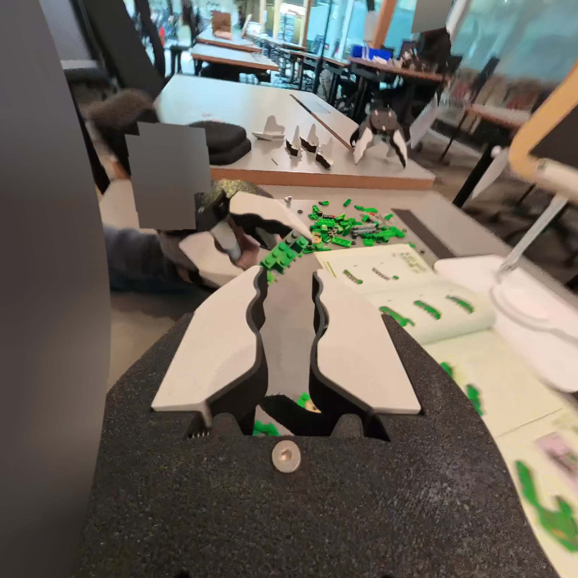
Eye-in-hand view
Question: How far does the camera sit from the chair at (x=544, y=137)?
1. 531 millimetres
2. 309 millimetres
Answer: 2

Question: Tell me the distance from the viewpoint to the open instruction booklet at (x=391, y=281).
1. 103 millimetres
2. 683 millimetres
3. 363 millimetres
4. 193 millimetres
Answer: 3

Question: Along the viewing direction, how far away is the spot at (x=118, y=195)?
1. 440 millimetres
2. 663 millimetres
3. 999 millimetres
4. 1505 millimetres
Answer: 1

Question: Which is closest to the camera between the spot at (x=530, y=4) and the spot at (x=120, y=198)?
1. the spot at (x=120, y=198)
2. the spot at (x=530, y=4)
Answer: 1

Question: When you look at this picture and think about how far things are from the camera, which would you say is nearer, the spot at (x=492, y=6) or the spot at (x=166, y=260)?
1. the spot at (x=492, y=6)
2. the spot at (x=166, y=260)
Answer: 2

